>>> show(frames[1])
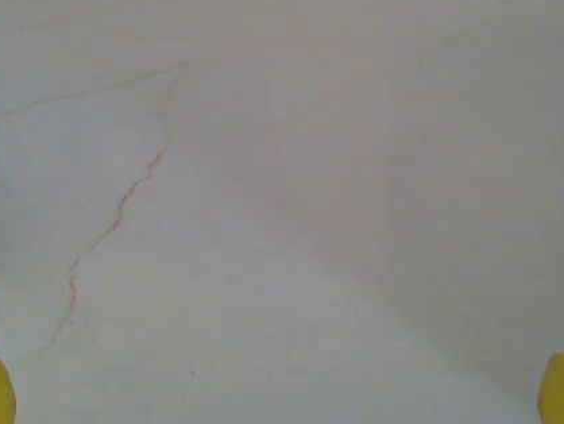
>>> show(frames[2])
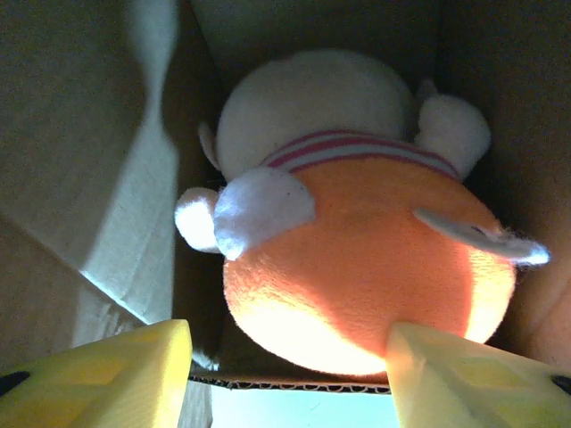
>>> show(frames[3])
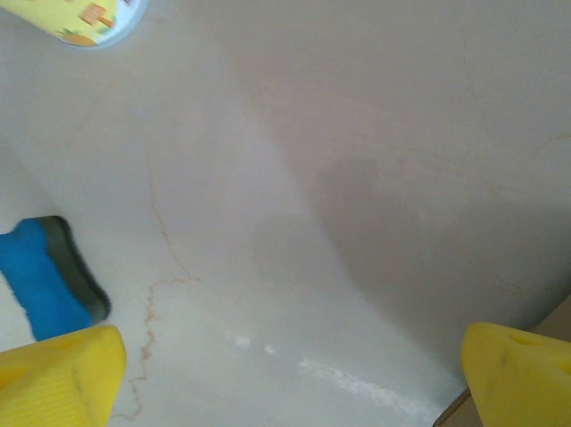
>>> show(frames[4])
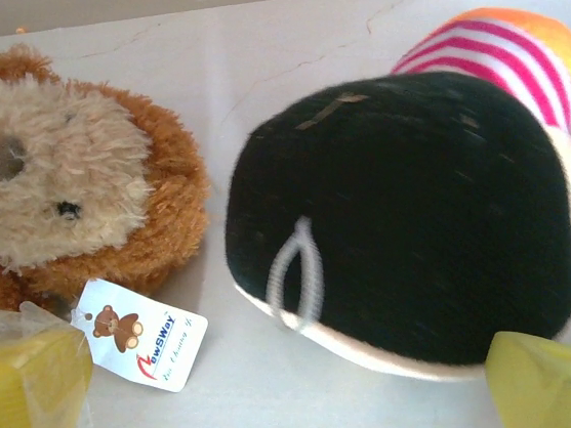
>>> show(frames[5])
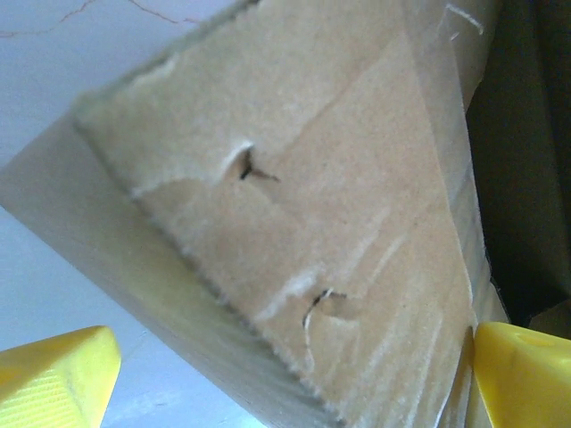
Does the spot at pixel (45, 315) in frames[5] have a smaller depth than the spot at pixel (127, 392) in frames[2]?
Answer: No
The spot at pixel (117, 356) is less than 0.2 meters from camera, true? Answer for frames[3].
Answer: Yes
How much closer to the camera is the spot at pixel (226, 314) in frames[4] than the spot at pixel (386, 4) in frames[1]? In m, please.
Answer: 0.115 meters
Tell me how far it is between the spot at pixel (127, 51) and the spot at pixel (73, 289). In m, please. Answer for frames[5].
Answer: Approximately 0.122 meters
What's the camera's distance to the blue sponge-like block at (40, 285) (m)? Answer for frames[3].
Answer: Approximately 0.187 meters
